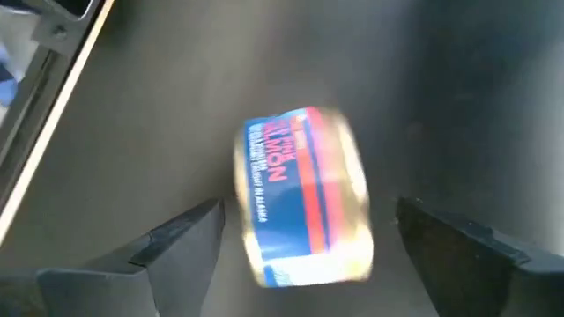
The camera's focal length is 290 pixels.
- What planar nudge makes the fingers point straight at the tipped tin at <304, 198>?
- Roughly 0.005 m left and 0.011 m up.
